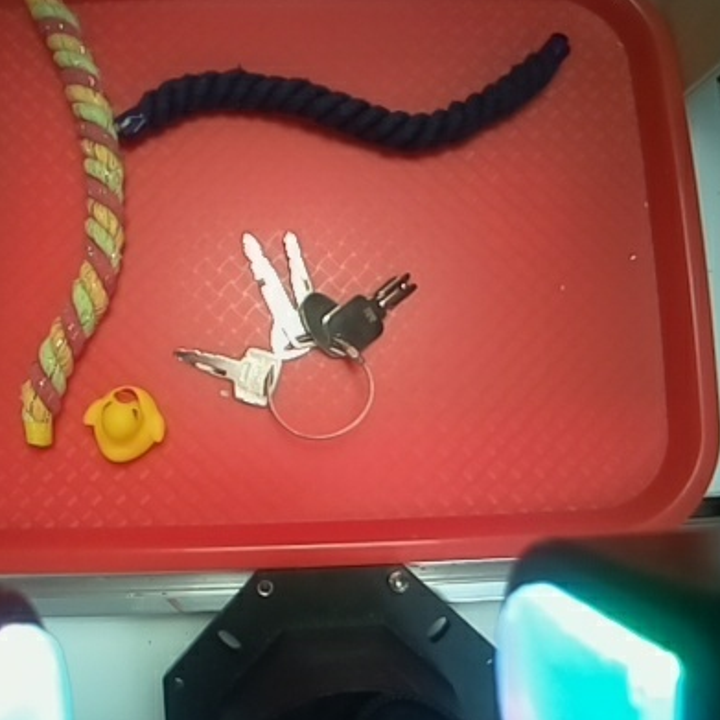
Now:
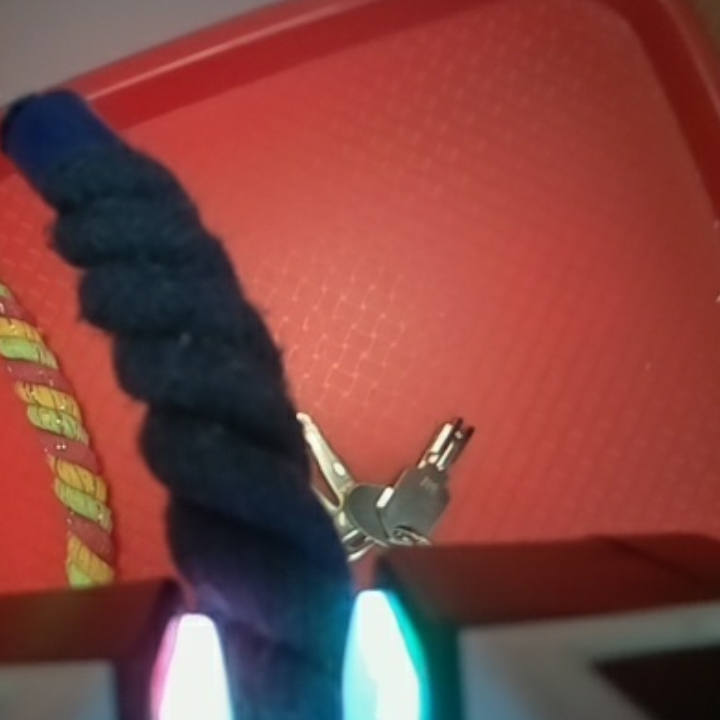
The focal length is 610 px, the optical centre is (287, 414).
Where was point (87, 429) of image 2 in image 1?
[125, 192]
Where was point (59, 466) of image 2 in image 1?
[95, 208]
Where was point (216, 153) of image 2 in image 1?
[289, 33]
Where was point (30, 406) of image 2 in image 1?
[88, 157]
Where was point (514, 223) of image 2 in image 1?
[493, 153]
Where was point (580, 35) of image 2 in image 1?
[585, 41]
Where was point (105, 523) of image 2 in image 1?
[115, 263]
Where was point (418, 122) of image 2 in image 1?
[445, 60]
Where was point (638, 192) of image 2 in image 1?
[592, 162]
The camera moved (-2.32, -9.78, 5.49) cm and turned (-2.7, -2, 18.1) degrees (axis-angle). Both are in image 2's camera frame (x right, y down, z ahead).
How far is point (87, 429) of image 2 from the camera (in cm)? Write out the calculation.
In image 1: (125, 192)
Lens distortion: small
Without the rotation = (125, 192) rotated by (2.7, 2, -18.1) degrees = (79, 221)
Parallax in y = 221 - 429 = -208 px
Pixels from centre = 221 - 414 = -193 px
Depth = (focal length * move down - pixels from centre * move ahead) / parallax = (610 * (-9.78) - (-193) * 5.49) / (-208) = (-5965.8 - (-1059.57)) / (-208) = -4906.23 / (-208) = 23.6 cm
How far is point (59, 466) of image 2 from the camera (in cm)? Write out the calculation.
In image 1: (95, 208)
Lens distortion: small
Without the rotation = (95, 208) rotated by (2.7, 2, -18.1) degrees = (56, 246)
Parallax in y = 246 - 466 = -220 px
Pixels from centre = 246 - 414 = -168 px
Depth = (focal length * move down - pixels from centre * move ahead) / parallax = (610 * (-9.78) - (-168) * 5.49) / (-220) = (-5965.8 - (-922.32)) / (-220) = -5043.48 / (-220) = 22.9 cm
